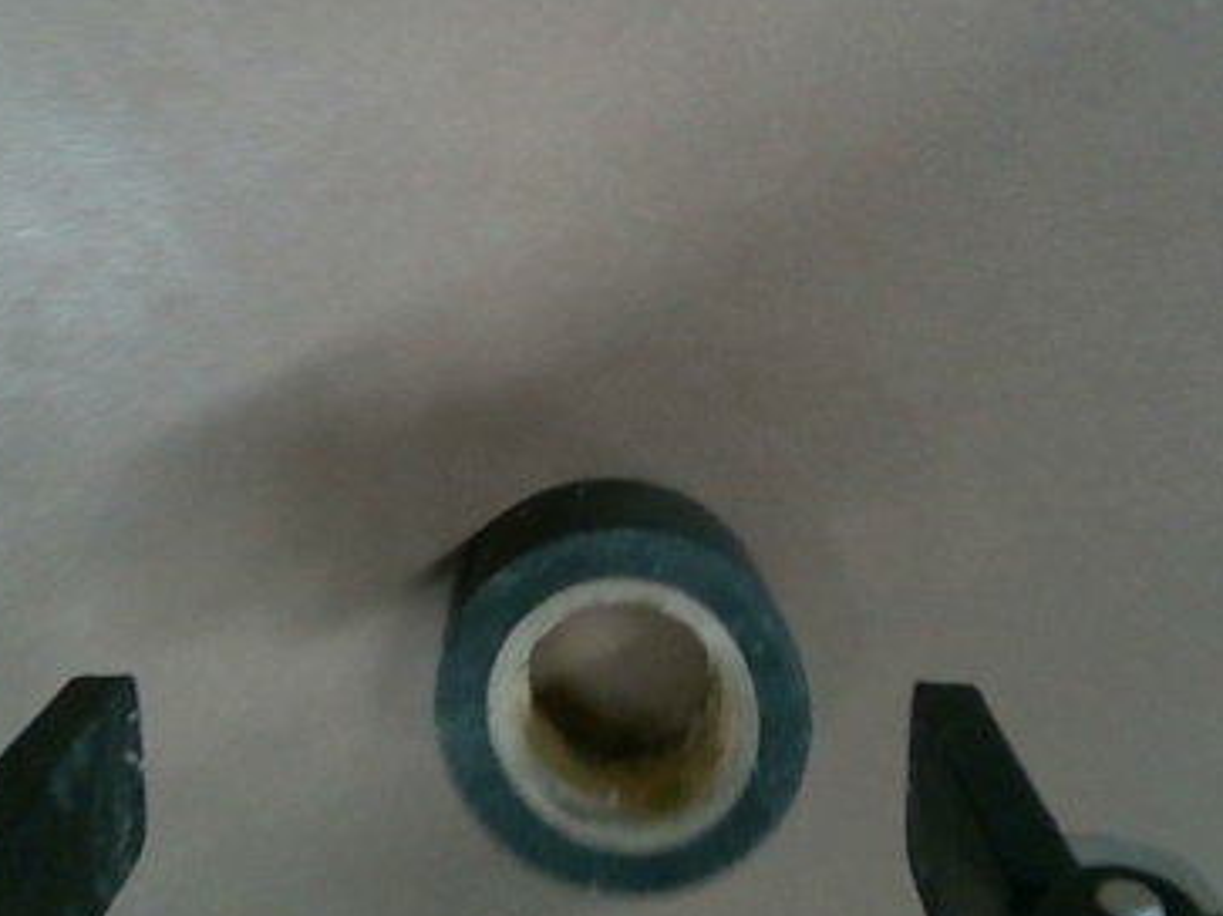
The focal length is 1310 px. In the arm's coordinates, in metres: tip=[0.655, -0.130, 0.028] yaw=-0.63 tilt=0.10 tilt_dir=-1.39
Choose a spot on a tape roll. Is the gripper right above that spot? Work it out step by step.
Tape roll: at (628, 688)
Spot straight below the gripper: (524, 720)
Offset right in the picture ≈ 0.016 m
Offset up in the picture ≈ -0.005 m (measured parallel to the ground, though from here the point appears above the landing spot)
Picture right, in the arm's axes = (cos(yaw), sin(yaw)) = (cos(-0.63), sin(-0.63)) = (0.808, -0.589)
Picture up, in the arm's axes = (-sin(yaw), cos(yaw)) = (0.589, 0.808)
Move = offset right × picture right + offset up × picture up = 0.016 × (0.808, -0.589) + (-0.005) × (0.589, 0.808) = (0.010, -0.013) m
New position = tip + move = (0.655, -0.130) + (0.010, -0.013) = (0.665, -0.143) m
Distance to move = √(0.010² + (-0.013)²) = 0.016 m
Lined up (within 0.02 m)? 0.016 < 0.02, so yes
